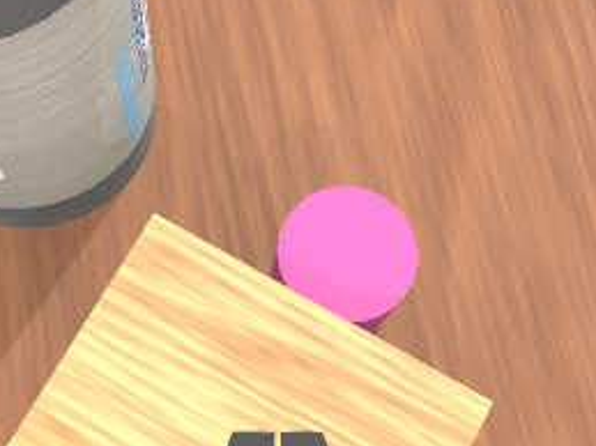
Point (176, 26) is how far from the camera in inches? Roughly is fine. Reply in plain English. Looks like 10 inches.
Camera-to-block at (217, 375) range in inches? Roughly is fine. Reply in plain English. About 7 inches.
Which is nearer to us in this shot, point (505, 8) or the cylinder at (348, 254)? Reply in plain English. That would be the cylinder at (348, 254).
